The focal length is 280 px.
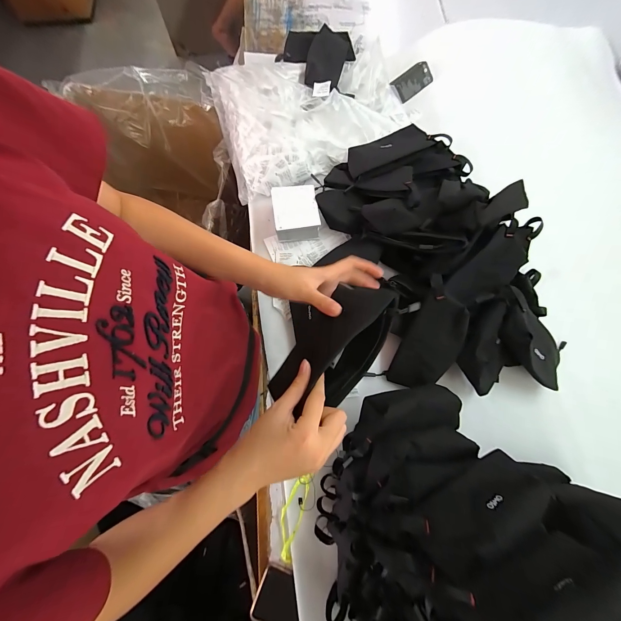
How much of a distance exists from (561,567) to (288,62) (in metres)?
1.025

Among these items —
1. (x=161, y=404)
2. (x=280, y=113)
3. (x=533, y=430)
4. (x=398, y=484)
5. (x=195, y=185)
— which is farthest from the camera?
(x=195, y=185)

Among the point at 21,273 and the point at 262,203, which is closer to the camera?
the point at 21,273

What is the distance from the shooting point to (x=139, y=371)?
0.711ft

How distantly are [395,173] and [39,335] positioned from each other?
0.623 metres

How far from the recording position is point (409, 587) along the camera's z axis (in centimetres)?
34.3

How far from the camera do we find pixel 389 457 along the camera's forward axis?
1.329 ft

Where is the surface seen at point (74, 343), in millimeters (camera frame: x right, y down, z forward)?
(-157, 22, 188)

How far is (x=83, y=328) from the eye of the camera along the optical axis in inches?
7.57

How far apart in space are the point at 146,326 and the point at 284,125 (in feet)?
1.898

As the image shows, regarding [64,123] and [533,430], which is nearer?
[64,123]

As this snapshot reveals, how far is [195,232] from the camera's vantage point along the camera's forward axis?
366 millimetres

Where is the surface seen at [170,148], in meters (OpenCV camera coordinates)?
(-0.531, -0.612, 1.068)

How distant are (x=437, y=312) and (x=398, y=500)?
30.9cm

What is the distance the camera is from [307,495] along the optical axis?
1.602ft

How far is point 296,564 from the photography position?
1.488 feet

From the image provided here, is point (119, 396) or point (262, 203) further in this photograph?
point (262, 203)

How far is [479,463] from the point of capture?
0.405 metres

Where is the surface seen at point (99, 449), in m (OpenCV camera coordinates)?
(-0.141, 0.093, 0.188)

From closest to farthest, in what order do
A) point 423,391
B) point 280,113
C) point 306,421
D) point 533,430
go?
point 306,421 < point 423,391 < point 533,430 < point 280,113

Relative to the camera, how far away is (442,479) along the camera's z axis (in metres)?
0.384

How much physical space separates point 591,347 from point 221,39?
2.311 meters

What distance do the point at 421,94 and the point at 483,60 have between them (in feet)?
0.594
